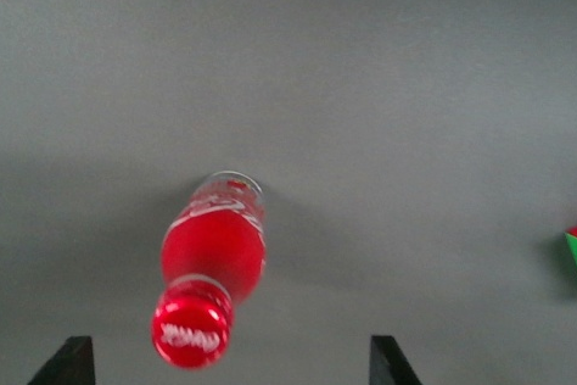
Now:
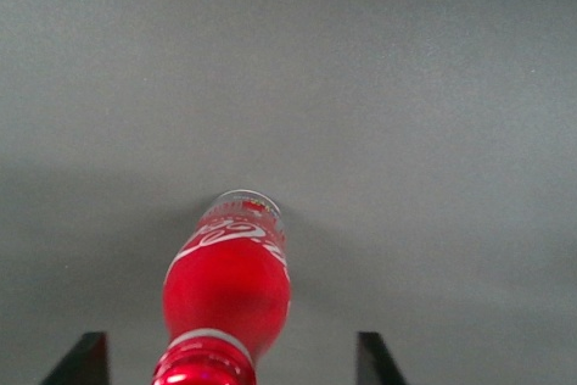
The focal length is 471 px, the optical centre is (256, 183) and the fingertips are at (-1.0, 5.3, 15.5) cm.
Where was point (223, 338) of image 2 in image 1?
[209, 281]
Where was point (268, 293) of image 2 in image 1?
[244, 252]
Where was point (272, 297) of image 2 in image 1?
[247, 256]
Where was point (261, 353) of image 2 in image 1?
[240, 300]
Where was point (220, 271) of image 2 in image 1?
[207, 235]
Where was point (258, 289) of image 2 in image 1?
[236, 249]
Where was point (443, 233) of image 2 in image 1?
[404, 207]
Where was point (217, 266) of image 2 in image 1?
[204, 232]
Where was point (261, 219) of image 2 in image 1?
[242, 195]
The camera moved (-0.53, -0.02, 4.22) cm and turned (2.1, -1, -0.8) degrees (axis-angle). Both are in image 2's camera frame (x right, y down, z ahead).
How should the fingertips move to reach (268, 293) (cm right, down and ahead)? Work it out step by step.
In image 1: (244, 252)
Lens distortion: small
With the camera's turn undone = (244, 252) rotated by (-2.1, 1, 0.8) degrees = (251, 270)
Parallax in y = 270 − 293 = -23 px
Pixels from centre = 270 − 183 = 87 px
Depth = (focal length × move down − pixels from centre × move ahead) ÷ parallax = (471 × (-0.02) − 87 × 4.22) ÷ (-23) = (-9.42 − 367.14) ÷ (-23) = -376.56 ÷ (-23) = 16.4 cm
Right of the camera = (x − centre x) × depth ÷ focal length = (268 − 256) × 16.4 ÷ 471 = 0.4 cm
Down from the camera = (y − centre y) × depth ÷ focal length = (293 − 183) × 16.4 ÷ 471 = 3.8 cm
Offset = (right, down, depth) − fingertips = (0.4, 3.8, 16.4) − (-1.0, 5.3, 15.5) = (1.4, -1.5, 0.9) cm
If I closed now, would that point be between the fingertips? maybe
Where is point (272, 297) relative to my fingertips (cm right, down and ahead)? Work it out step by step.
In image 1: (247, 256)
Lens distortion: small
With the camera's turn undone = (247, 256) rotated by (-2.1, 1, 0.8) degrees = (254, 274)
Parallax in y = 274 − 297 = -23 px
Pixels from centre = 274 − 183 = 91 px
Depth = (focal length × move down − pixels from centre × move ahead) ÷ parallax = (471 × (-0.02) − 91 × 4.22) ÷ (-23) = (-9.42 − 384.02) ÷ (-23) = -393.44 ÷ (-23) = 17.1 cm
Right of the camera = (x − centre x) × depth ÷ focal length = (272 − 256) × 17.1 ÷ 471 = 0.6 cm
Down from the camera = (y − centre y) × depth ÷ focal length = (297 − 183) × 17.1 ÷ 471 = 4.1 cm
Offset = (right, down, depth) − fingertips = (0.6, 4.1, 17.1) − (-1.0, 5.3, 15.5) = (1.6, -1.2, 1.6) cm
If I closed now, would that point be between the fingertips? no
